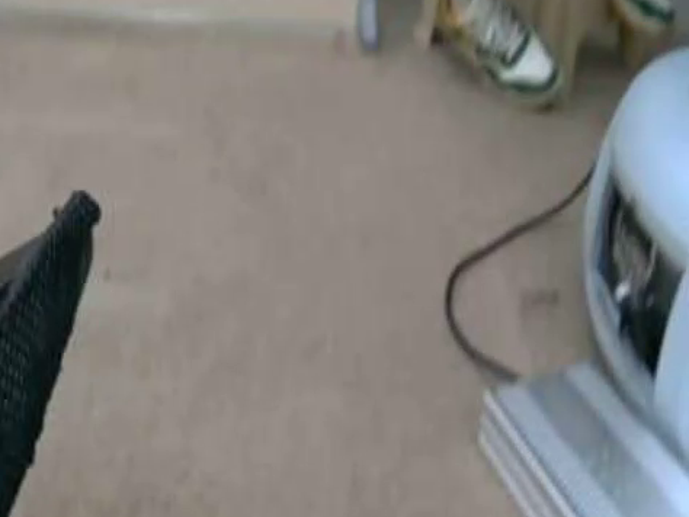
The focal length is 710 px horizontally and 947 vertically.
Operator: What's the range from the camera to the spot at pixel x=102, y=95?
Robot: about 120.5 cm
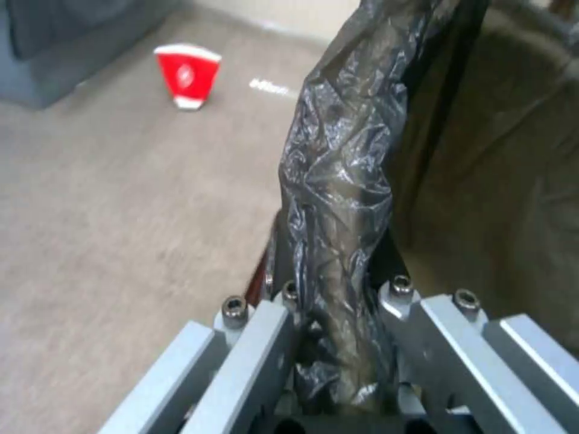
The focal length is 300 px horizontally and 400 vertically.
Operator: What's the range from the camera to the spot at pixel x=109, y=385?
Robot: about 36.0 cm
